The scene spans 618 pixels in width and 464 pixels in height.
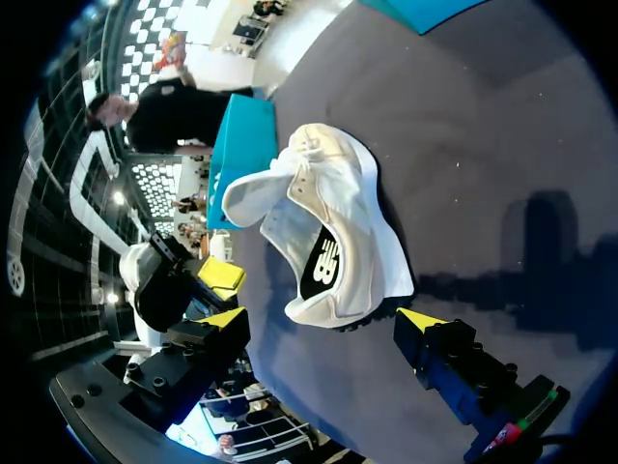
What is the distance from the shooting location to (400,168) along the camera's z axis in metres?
0.208

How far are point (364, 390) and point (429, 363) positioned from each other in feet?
0.822

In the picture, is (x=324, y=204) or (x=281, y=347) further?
(x=281, y=347)

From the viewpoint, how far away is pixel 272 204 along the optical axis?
21.4 centimetres

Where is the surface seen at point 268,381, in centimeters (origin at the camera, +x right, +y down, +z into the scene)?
(-19.5, 52.2, 58.6)

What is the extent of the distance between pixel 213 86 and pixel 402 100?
598.0 centimetres

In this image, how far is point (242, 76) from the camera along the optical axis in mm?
4019

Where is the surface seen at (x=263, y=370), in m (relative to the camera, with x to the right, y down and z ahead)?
(-0.225, 0.503, 0.625)

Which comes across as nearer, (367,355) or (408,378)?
(408,378)

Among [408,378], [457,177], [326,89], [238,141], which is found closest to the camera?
[457,177]

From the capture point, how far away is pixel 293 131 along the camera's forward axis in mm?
415

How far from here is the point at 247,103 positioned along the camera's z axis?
1.554 feet

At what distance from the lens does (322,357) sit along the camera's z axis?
0.324m

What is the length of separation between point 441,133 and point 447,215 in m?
0.085

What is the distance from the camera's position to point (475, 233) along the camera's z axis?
14.3cm

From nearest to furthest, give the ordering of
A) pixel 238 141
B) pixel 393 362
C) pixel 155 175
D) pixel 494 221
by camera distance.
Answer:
pixel 494 221, pixel 393 362, pixel 238 141, pixel 155 175

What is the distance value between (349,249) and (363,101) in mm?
226

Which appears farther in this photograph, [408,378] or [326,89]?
[326,89]

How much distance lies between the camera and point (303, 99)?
15.08 inches

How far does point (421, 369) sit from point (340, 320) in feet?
0.316

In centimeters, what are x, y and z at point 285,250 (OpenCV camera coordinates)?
(-4.1, 1.5, 22.3)

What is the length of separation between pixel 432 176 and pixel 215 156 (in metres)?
0.791

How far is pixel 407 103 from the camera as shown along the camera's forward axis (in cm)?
19.0
